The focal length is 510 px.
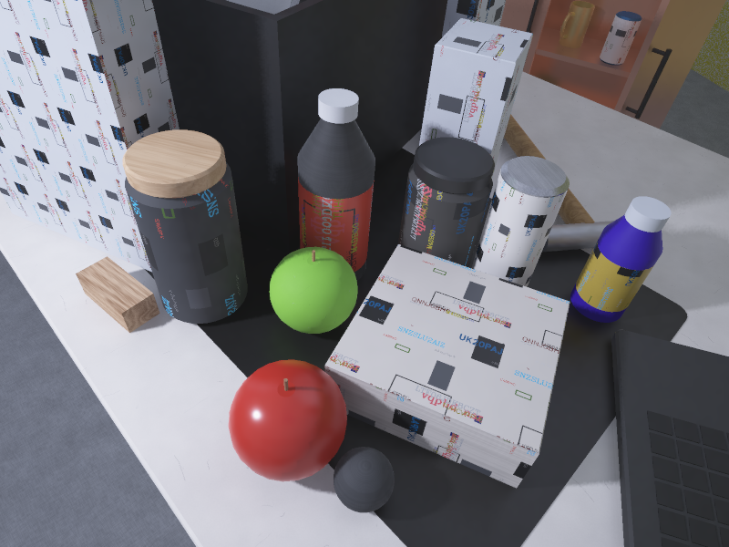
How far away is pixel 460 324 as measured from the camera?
15.27 inches

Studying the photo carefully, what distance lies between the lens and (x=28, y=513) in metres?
0.946

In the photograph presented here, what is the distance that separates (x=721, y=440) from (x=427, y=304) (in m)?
0.237

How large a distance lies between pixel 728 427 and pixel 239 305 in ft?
1.309

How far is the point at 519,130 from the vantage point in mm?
663

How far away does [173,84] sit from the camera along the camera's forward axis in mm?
444

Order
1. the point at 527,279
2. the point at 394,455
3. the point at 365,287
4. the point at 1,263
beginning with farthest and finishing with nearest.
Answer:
1. the point at 1,263
2. the point at 365,287
3. the point at 527,279
4. the point at 394,455

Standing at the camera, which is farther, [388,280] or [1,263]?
[1,263]

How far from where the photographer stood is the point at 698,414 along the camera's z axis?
393mm

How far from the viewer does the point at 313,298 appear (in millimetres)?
394

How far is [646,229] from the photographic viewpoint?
1.328ft

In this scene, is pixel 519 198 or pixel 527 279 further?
pixel 527 279

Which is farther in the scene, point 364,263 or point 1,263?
point 1,263

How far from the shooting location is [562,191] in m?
0.385

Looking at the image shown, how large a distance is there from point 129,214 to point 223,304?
11.1cm

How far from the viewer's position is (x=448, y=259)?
44.7 cm

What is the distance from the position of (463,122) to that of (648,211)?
0.538ft

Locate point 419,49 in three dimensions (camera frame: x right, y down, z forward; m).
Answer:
(0.063, -0.257, 0.587)

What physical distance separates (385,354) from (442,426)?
62 millimetres

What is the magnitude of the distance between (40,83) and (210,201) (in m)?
0.157

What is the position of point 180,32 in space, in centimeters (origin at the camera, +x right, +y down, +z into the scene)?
(-14.5, -19.0, 40.3)

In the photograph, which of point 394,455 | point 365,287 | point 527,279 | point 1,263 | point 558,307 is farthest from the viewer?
point 1,263

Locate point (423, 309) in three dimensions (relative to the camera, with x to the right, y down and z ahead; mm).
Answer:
(45, 28, 396)
